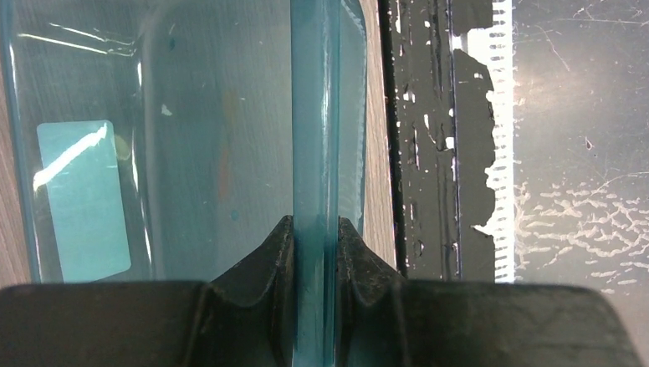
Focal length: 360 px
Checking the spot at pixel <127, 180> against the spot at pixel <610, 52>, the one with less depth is the spot at pixel <127, 180>.
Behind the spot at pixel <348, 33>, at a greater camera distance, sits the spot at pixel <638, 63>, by 79 millimeters.
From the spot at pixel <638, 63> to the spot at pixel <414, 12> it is 268 millimeters.
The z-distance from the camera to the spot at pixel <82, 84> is 275 millimeters.
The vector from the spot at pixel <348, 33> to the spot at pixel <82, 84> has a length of 219 millimeters.
